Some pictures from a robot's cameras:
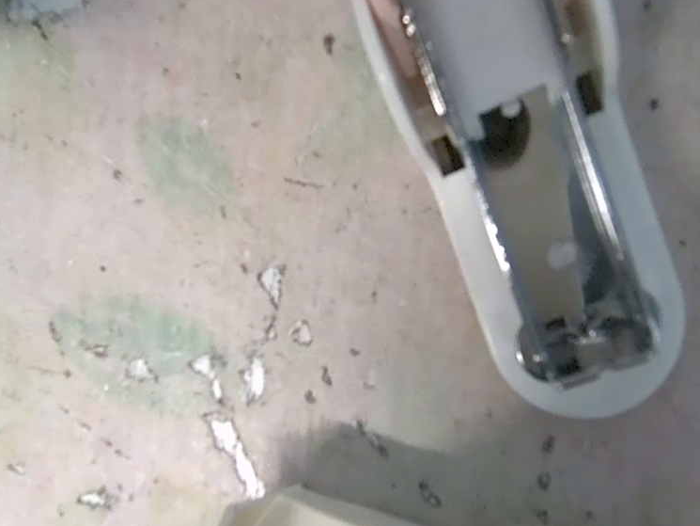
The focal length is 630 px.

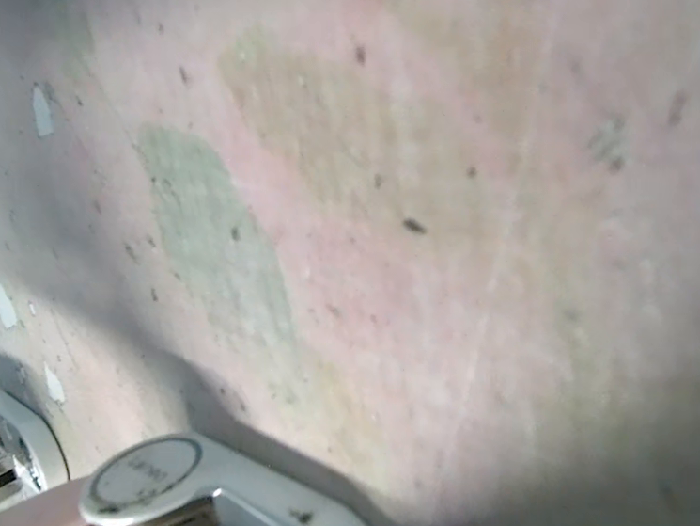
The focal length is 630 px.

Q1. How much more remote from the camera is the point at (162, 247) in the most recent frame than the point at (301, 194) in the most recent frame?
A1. ~3.5 centimeters.

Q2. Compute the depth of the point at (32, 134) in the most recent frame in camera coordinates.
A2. ~15.2 centimeters.

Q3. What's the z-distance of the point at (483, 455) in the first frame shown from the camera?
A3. ~10.3 centimeters.

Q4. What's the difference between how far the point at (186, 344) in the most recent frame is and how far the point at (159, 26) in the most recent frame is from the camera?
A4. ~2.7 centimeters.

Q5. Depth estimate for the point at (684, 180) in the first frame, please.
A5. ~9.1 centimeters.

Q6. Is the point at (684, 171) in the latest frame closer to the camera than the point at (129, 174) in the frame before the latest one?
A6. Yep.

